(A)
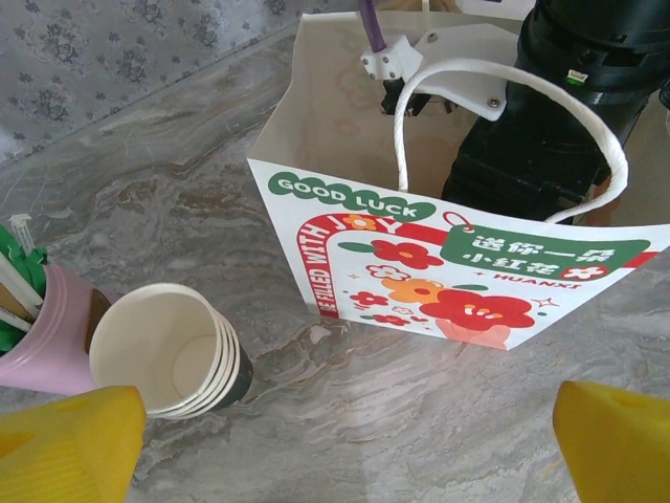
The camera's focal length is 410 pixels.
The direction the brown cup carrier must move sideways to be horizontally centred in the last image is right.
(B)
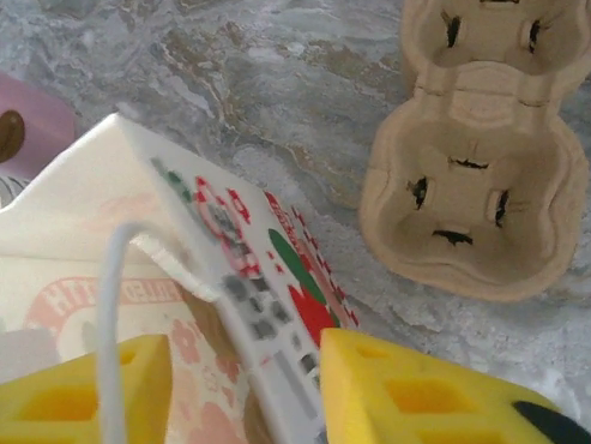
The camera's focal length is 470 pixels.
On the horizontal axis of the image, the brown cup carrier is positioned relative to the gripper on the right.
